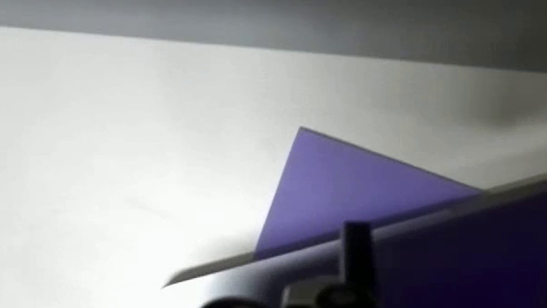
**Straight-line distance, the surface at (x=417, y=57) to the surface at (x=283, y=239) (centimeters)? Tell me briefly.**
The real-world distance between the surface at (x=417, y=57) and the surface at (x=283, y=239) is approximately 9.1 centimeters.

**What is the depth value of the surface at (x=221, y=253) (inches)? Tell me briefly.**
From the lens, the surface at (x=221, y=253) is about 11.0 inches away.

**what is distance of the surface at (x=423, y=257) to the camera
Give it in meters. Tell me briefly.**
The surface at (x=423, y=257) is at a depth of 0.253 meters.

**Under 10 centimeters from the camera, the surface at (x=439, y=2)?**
no

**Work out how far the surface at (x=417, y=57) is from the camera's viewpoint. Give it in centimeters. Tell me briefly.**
The camera sees the surface at (x=417, y=57) at a depth of 26.1 centimeters.

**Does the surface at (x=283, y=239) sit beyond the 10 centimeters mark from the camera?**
yes

